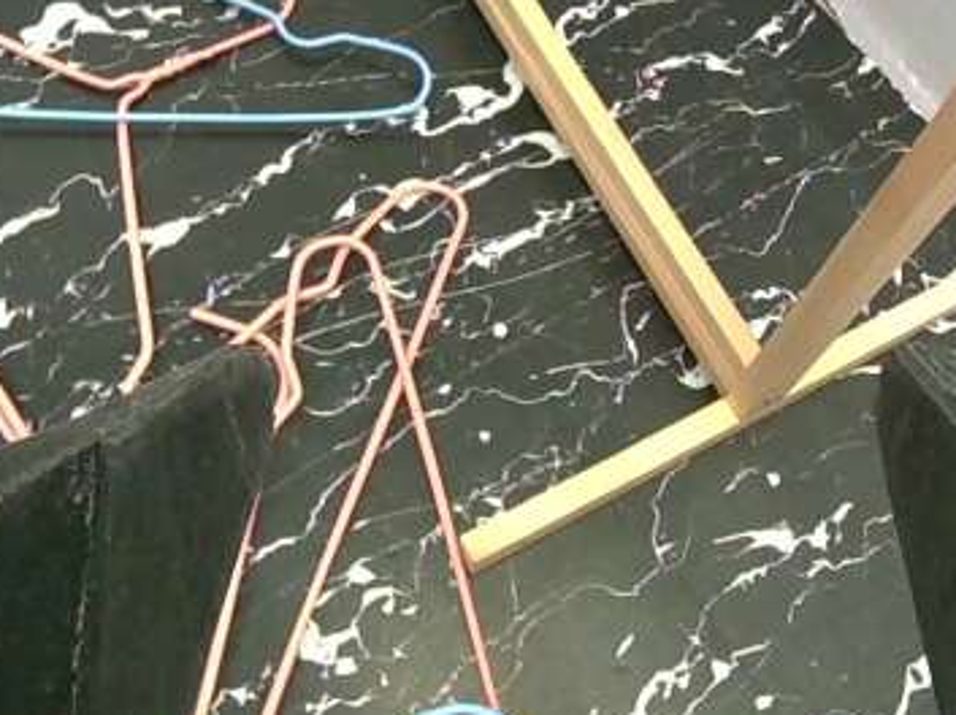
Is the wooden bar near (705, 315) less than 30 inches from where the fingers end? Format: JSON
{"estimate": true}
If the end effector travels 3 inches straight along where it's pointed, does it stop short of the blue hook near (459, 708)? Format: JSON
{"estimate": false}
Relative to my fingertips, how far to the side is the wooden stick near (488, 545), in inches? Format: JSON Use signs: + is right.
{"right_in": -1.8}
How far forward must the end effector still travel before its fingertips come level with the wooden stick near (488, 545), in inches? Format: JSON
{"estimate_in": 3.5}
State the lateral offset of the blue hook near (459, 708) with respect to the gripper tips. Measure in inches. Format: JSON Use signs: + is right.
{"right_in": -2.2}
